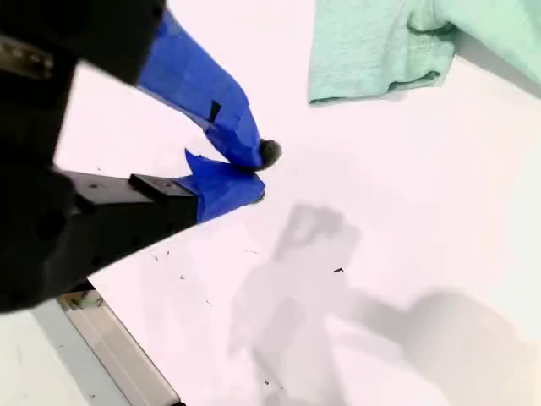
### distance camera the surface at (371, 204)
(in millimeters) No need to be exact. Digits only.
170

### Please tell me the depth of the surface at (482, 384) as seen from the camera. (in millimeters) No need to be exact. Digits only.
137

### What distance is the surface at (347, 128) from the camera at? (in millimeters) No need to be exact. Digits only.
181

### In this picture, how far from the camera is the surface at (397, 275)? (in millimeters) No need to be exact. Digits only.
158

